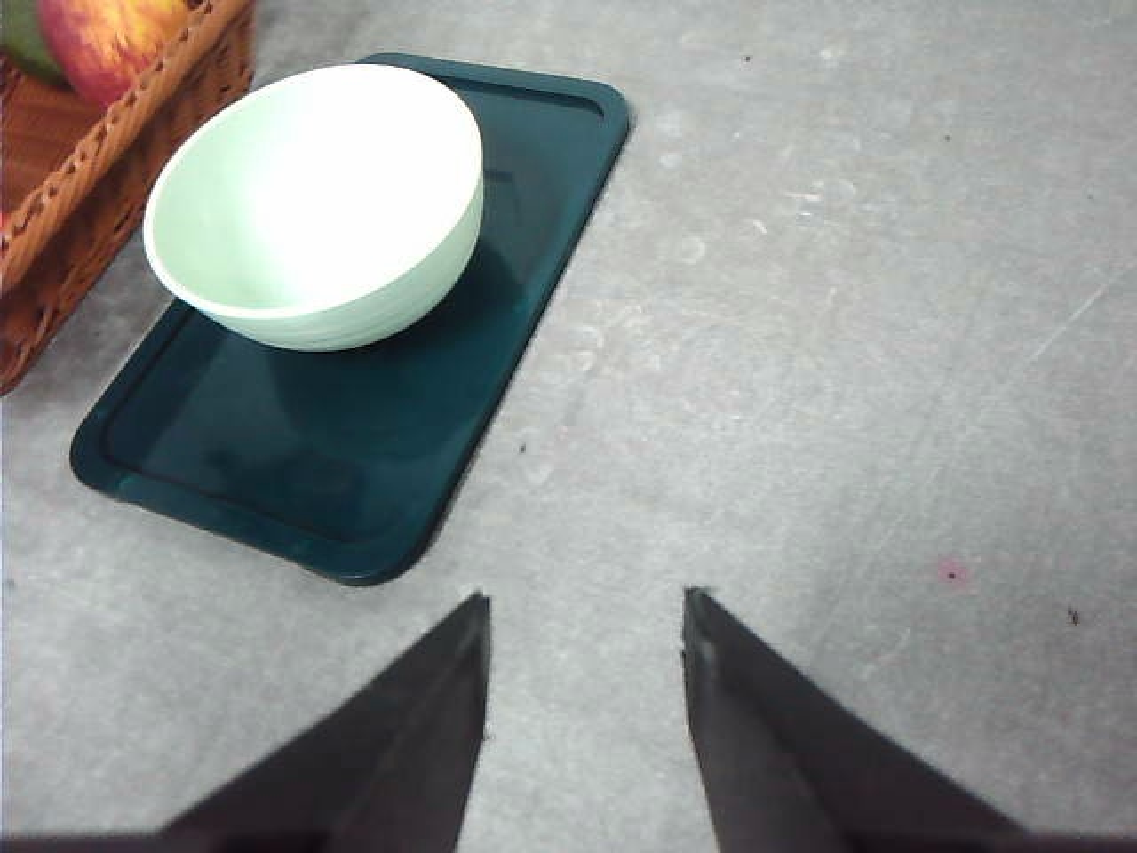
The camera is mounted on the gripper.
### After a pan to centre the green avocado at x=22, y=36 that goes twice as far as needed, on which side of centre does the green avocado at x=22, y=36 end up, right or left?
right

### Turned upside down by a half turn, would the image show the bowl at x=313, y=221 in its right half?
yes

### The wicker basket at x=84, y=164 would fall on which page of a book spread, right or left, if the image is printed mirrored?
right

